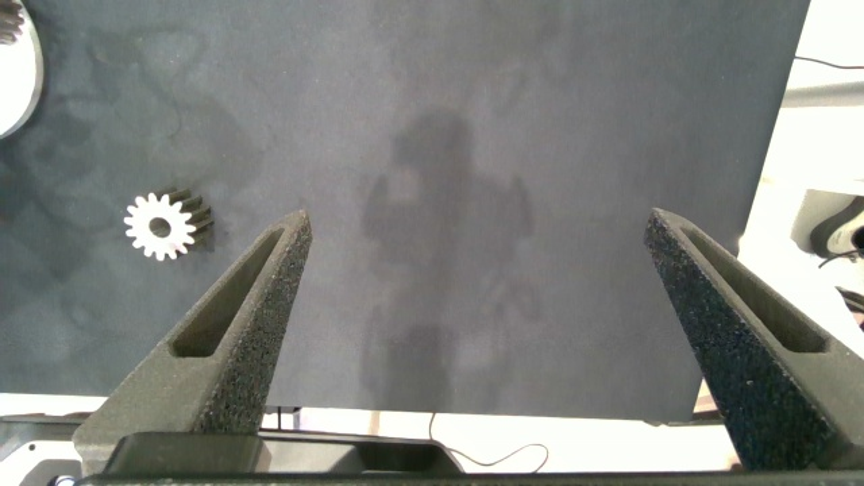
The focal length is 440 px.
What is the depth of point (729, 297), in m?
0.089
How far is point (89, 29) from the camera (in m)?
0.308
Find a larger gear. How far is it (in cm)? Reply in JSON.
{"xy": [169, 220], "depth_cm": 31.7}
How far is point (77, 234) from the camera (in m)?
0.347
